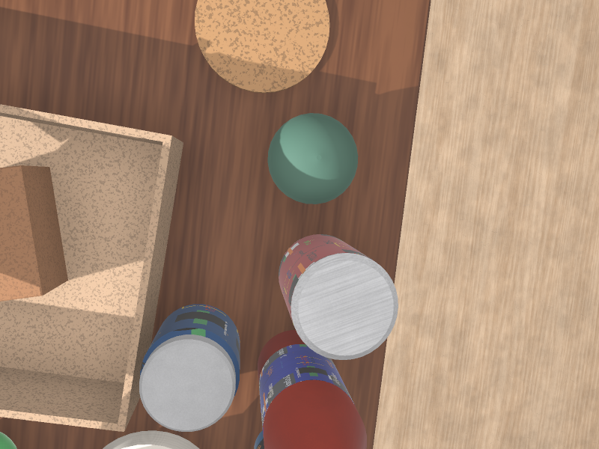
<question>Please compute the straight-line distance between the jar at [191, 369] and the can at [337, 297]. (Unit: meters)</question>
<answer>0.105 m</answer>
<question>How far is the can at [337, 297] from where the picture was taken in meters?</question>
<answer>0.338 m</answer>
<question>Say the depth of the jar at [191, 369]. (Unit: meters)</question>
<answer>0.358 m</answer>
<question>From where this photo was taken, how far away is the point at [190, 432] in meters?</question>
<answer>0.460 m</answer>
